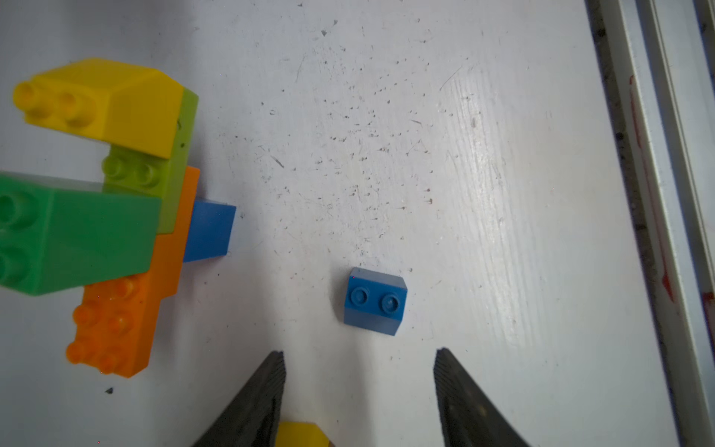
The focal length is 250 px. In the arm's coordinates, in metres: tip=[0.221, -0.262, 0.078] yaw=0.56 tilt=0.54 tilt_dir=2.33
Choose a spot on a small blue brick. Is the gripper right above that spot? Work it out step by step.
Small blue brick: pixel (375, 298)
Where the gripper would land: (365, 321)
Gap right in the picture ≈ 0.007 m
Gap up in the picture ≈ 0.012 m
Picture right, in the arm's axes = (cos(yaw), sin(yaw)) = (cos(0.56), sin(0.56)) = (0.847, 0.531)
Picture up, in the arm's axes = (-sin(yaw), cos(yaw)) = (-0.531, 0.847)
Move = gap right · picture right + gap up · picture up = 0.007 · (0.847, 0.531) + 0.012 · (-0.531, 0.847) = (0.000, 0.014) m
Target = tip + move = (0.221, -0.262) + (0.000, 0.014) = (0.221, -0.248) m
Distance to move = √(0.000² + 0.014²) = 0.014 m
Lined up (within 0.02 m)? 0.014 < 0.02, so yes
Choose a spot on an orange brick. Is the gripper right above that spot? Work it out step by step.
Orange brick: pixel (115, 315)
Where the gripper would land: (365, 321)
Gap right in the picture ≈ -0.110 m
Gap up in the picture ≈ 0.011 m
Picture right, in the arm's axes = (cos(yaw), sin(yaw)) = (cos(0.56), sin(0.56)) = (0.847, 0.531)
Picture up, in the arm's axes = (-sin(yaw), cos(yaw)) = (-0.531, 0.847)
Move = gap right · picture right + gap up · picture up = -0.110 · (0.847, 0.531) + 0.011 · (-0.531, 0.847) = (-0.099, -0.049) m
Target = tip + move = (0.221, -0.262) + (-0.099, -0.049) = (0.122, -0.311) m
Distance to move = √((-0.099)² + (-0.049)²) = 0.110 m
Lined up (within 0.02 m)? 0.110 ≥ 0.02, so no
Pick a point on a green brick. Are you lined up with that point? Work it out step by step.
Green brick: pixel (78, 235)
Where the gripper would land: (365, 321)
Gap right in the picture ≈ -0.093 m
Gap up in the picture ≈ 0.045 m
Picture right, in the arm's axes = (cos(yaw), sin(yaw)) = (cos(0.56), sin(0.56)) = (0.847, 0.531)
Picture up, in the arm's axes = (-sin(yaw), cos(yaw)) = (-0.531, 0.847)
Move = gap right · picture right + gap up · picture up = -0.093 · (0.847, 0.531) + 0.045 · (-0.531, 0.847) = (-0.103, -0.011) m
Target = tip + move = (0.221, -0.262) + (-0.103, -0.011) = (0.118, -0.273) m
Distance to move = √((-0.103)² + (-0.011)²) = 0.104 m
Lined up (within 0.02 m)? 0.104 ≥ 0.02, so no
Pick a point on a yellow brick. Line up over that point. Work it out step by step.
Yellow brick: pixel (115, 103)
Where the gripper would land: (365, 321)
Gap right in the picture ≈ -0.081 m
Gap up in the picture ≈ 0.089 m
Picture right, in the arm's axes = (cos(yaw), sin(yaw)) = (cos(0.56), sin(0.56)) = (0.847, 0.531)
Picture up, in the arm's axes = (-sin(yaw), cos(yaw)) = (-0.531, 0.847)
Move = gap right · picture right + gap up · picture up = -0.081 · (0.847, 0.531) + 0.089 · (-0.531, 0.847) = (-0.116, 0.032) m
Target = tip + move = (0.221, -0.262) + (-0.116, 0.032) = (0.105, -0.230) m
Distance to move = √((-0.116)² + 0.032²) = 0.120 m
Lined up already (within 0.02 m)? 0.120 ≥ 0.02, so no
